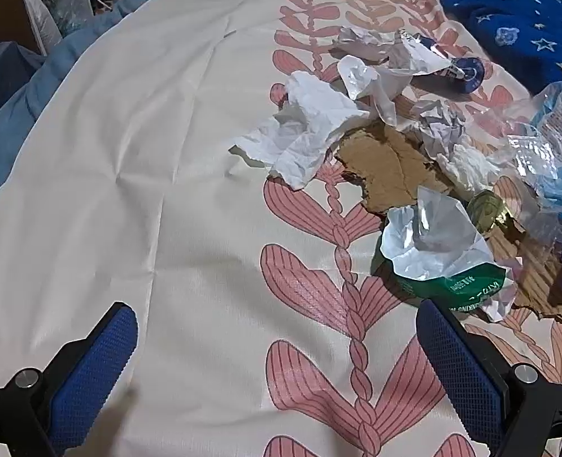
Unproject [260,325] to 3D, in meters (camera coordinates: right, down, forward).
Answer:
(-0.012, 0.055, 0.194)

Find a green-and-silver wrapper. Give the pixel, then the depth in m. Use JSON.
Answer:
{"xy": [438, 248], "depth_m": 0.199}

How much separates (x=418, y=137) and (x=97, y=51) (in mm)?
429

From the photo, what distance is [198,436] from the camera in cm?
15.1

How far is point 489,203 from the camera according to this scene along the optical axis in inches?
9.17

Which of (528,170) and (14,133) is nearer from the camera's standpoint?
(528,170)

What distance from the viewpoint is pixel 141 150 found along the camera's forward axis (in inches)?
11.36

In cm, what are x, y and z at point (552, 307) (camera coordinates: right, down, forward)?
(19.1, 5.8, 18.5)

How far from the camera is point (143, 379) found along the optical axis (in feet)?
0.567

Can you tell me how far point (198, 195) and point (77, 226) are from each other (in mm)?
103

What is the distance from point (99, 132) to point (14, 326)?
204mm

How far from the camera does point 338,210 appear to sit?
0.249 m

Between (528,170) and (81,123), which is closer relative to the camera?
(528,170)

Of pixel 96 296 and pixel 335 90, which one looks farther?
pixel 335 90

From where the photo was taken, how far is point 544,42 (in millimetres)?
346

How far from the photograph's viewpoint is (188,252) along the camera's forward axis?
0.226 m

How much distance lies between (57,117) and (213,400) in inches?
13.47

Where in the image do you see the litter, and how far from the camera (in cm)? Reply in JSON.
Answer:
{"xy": [421, 164], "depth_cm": 26.4}

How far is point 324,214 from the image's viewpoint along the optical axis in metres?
0.245
